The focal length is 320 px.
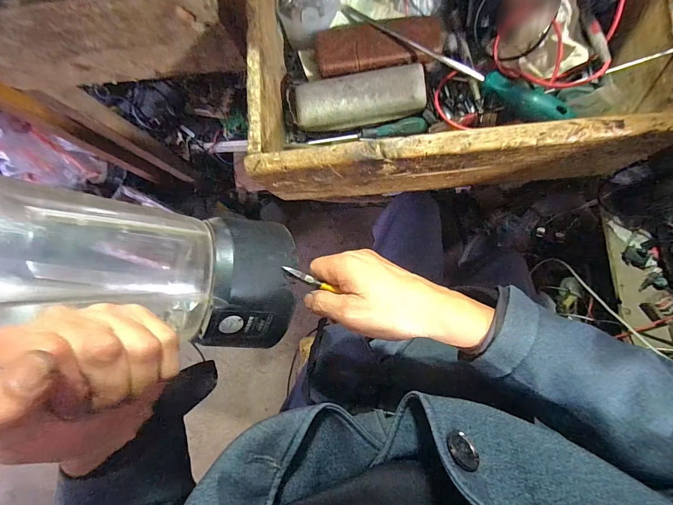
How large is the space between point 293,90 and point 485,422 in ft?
1.26

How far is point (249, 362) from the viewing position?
3.403 ft

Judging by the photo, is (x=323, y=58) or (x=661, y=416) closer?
(x=661, y=416)

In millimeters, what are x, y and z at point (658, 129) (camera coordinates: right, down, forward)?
(268, -102, 265)

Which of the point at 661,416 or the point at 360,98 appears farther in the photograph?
the point at 360,98

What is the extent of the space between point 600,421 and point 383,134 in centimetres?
33.2

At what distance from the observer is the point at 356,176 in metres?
0.35

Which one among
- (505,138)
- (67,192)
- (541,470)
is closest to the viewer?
(541,470)

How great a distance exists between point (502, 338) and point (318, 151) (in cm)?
22.5

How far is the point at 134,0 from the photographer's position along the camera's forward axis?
0.35 meters

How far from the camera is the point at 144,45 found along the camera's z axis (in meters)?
0.42

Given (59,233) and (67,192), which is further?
(67,192)

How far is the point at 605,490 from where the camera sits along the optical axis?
161mm

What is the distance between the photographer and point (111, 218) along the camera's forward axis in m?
0.24

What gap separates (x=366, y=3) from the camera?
391 mm

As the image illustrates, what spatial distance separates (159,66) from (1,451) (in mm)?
480

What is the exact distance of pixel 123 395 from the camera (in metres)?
0.18

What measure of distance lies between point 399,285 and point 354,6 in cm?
35.5

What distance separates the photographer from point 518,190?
0.83m

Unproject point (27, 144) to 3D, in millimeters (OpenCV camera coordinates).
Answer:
(-886, -310, 911)

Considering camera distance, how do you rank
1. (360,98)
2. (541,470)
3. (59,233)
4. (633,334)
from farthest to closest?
(633,334), (360,98), (59,233), (541,470)

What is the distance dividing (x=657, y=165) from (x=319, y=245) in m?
0.81

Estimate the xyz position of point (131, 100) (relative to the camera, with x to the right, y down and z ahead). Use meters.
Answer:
(-0.548, -0.406, 0.851)
